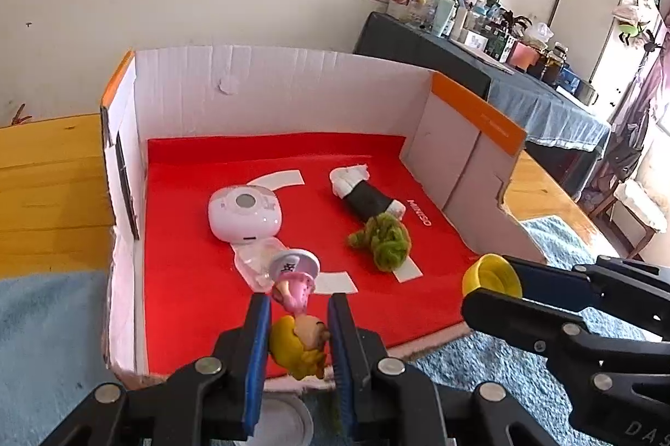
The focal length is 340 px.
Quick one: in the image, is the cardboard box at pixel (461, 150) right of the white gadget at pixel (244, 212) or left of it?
right
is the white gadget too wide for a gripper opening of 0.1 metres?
no
